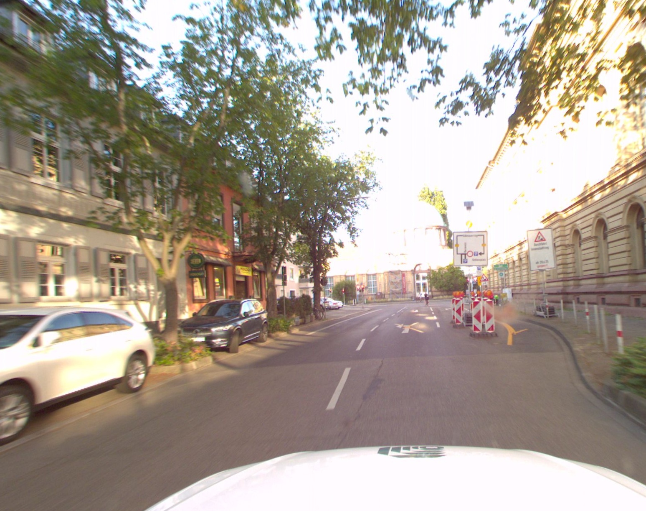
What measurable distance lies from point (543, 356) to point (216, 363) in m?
8.62

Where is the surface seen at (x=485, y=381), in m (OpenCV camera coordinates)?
(2.75, 2.09, 6.31)

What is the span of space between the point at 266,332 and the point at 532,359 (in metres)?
11.6

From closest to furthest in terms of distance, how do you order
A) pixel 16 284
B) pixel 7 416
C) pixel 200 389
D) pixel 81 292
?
pixel 7 416 < pixel 200 389 < pixel 16 284 < pixel 81 292

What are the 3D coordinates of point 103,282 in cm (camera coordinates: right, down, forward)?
(-721, 102, 1563)

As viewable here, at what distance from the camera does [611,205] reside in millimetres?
15718

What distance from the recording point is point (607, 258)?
17038 millimetres

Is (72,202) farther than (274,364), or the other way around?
(72,202)

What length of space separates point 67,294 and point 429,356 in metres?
11.7

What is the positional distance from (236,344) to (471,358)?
8202mm

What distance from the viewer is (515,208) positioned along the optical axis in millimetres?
38123

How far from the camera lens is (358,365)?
28.5 feet

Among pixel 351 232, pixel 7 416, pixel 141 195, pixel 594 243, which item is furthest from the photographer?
pixel 351 232

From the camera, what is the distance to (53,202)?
14.3m

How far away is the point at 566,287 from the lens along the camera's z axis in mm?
20553

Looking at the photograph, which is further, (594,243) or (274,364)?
(594,243)

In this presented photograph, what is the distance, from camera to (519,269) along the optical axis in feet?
120

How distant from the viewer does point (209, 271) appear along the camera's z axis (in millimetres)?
22611

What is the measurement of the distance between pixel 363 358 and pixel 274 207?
13.3 meters

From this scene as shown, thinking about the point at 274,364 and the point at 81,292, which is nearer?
the point at 274,364

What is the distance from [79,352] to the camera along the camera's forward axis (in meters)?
7.28

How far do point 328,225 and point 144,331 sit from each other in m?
19.5

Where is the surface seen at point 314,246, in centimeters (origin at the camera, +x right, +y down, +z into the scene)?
(-30, -55, 2793)
